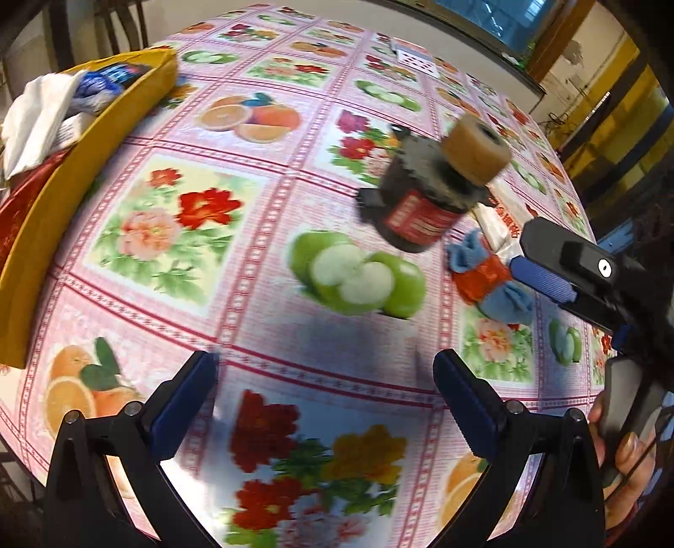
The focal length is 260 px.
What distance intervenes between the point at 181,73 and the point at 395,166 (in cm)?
28.8

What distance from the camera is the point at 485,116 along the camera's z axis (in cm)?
33.5

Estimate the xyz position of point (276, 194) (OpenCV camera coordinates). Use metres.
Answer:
(-0.031, -0.053, 0.161)

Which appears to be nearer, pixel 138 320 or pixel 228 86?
pixel 138 320

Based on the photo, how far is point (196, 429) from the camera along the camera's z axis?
97 mm

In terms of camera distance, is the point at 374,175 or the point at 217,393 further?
the point at 374,175

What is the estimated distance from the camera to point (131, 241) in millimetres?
126

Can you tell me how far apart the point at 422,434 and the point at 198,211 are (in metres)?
0.188

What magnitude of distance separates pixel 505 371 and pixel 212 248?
216 millimetres

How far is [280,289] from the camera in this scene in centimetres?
13.8

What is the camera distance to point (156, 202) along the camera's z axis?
0.140 metres

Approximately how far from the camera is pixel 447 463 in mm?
113

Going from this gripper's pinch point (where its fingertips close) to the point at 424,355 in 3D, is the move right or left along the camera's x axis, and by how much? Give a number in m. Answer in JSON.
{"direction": "right", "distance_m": 0.059}

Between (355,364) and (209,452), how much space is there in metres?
0.088

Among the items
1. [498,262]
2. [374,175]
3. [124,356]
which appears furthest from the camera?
[374,175]

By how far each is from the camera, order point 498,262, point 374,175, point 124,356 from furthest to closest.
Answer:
point 374,175 → point 498,262 → point 124,356

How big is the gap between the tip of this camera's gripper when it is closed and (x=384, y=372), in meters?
0.037

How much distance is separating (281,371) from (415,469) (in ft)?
0.313

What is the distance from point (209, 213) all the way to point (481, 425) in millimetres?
171

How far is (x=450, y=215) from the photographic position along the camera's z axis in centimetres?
12.7

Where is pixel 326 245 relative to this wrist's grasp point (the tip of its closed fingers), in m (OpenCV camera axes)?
(0.002, -0.053, 0.025)

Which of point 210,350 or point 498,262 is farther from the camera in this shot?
point 498,262

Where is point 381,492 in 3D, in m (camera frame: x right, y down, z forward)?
(0.031, 0.116, 0.100)

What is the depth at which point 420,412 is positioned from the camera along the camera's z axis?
0.125 meters

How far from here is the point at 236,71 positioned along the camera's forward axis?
0.730ft

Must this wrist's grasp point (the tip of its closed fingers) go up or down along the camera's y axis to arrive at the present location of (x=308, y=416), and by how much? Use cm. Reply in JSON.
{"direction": "down", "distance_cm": 3.3}

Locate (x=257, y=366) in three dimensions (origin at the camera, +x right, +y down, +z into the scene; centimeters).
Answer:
(-3.2, 4.4, 11.8)
